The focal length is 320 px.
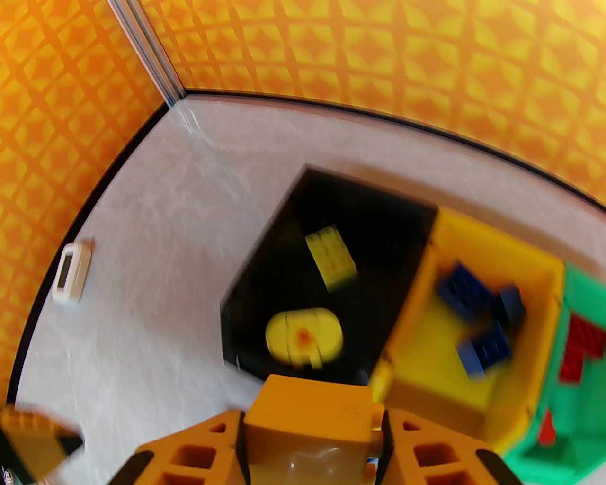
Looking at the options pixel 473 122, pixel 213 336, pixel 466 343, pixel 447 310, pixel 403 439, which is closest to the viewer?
pixel 403 439

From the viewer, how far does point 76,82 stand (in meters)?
0.341

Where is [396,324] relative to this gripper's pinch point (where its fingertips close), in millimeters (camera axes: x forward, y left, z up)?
(112, -58, 6)

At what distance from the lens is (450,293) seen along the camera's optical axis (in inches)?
10.06

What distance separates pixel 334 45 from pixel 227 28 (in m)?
0.170

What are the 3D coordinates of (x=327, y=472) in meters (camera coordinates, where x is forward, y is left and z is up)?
(0.075, -0.006, -0.061)

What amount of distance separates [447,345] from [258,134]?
0.353m

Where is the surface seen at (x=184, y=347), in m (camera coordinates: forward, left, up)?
(0.308, 0.127, -0.093)

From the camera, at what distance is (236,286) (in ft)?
0.774

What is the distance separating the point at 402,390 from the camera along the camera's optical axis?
24.8cm

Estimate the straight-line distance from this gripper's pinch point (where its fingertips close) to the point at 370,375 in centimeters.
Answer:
11.2

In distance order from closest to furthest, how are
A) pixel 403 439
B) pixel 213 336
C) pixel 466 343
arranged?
pixel 403 439 < pixel 466 343 < pixel 213 336

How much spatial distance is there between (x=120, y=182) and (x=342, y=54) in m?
0.388

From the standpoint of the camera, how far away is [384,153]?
360 millimetres

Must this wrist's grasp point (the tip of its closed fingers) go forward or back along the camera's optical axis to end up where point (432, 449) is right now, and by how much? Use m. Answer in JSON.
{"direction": "back", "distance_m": 0.024}

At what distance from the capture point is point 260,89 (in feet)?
1.510

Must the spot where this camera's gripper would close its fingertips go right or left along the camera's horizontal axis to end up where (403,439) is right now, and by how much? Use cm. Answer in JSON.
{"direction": "right", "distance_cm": 2.4}

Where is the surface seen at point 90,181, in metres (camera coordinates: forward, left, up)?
(0.459, 0.388, 0.141)

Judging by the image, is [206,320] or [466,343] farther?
[206,320]

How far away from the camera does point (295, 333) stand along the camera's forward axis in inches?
10.16

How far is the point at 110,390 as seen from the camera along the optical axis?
11.84 inches

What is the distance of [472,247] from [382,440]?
0.207 m

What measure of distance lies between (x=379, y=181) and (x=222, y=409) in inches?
11.51

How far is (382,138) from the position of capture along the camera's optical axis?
37.1 centimetres

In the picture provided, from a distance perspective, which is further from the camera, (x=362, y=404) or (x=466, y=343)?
(x=466, y=343)

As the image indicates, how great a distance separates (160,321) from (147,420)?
0.116m

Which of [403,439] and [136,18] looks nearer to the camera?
[403,439]
